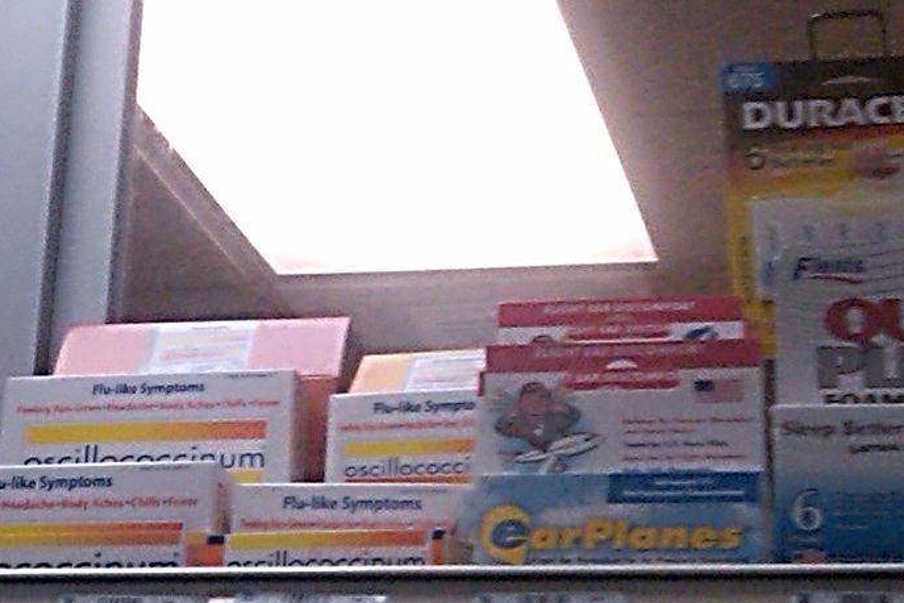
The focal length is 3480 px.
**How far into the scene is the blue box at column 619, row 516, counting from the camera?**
I'd say 1.11m.

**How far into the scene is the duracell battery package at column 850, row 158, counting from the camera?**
I'd say 1.20m.

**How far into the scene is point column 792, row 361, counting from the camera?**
I'd say 1.13m.

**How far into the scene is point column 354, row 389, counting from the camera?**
I'd say 1.26m.

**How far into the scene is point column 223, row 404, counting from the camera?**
I'd say 1.25m.

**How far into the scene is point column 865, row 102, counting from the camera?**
I'd say 1.21m.

